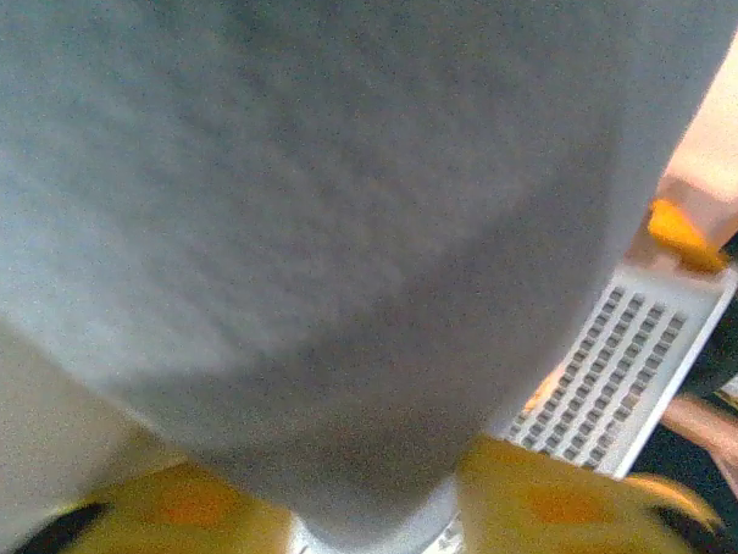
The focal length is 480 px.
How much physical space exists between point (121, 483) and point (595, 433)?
33.4 cm

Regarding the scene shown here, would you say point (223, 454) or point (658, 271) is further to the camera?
point (658, 271)

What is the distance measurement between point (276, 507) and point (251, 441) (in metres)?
0.02

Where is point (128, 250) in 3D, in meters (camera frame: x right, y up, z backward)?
(-0.025, 0.003, -0.049)

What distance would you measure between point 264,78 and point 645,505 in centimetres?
7.1

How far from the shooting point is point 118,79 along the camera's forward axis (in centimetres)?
4.2

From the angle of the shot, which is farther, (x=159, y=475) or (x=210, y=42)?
(x=159, y=475)

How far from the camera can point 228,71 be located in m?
0.05

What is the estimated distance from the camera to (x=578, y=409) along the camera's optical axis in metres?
0.34

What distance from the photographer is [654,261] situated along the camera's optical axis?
386 mm

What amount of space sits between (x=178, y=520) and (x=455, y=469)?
5.1 centimetres

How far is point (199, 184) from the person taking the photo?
0.160 ft

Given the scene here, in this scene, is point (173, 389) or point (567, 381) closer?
point (173, 389)

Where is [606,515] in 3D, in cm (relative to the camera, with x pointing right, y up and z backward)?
(3.2, -3.2, -6.4)

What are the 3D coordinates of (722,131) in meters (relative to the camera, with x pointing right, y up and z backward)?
(0.263, 0.108, -0.356)

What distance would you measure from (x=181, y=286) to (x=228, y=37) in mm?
26

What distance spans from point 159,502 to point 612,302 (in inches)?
13.88

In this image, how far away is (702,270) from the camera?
374 mm

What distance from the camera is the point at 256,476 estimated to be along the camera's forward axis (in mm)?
70

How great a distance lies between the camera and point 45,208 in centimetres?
4.5

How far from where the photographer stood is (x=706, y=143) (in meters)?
0.37

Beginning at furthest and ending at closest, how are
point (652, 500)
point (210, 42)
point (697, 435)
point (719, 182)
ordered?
point (697, 435) → point (719, 182) → point (652, 500) → point (210, 42)

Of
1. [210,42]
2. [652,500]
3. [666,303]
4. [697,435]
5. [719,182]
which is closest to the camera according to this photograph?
[210,42]
